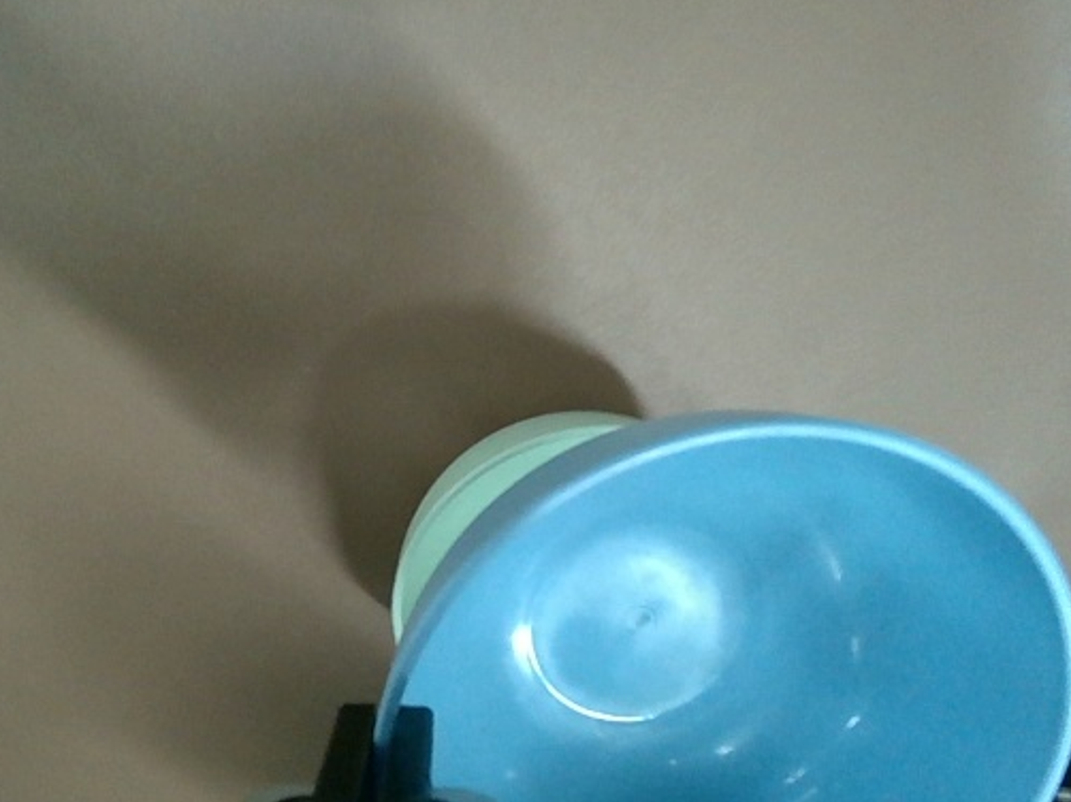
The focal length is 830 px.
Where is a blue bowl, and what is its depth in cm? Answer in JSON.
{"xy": [762, 645], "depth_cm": 19.6}
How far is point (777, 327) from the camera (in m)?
0.31
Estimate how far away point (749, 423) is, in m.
0.13
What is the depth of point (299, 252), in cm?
27.4
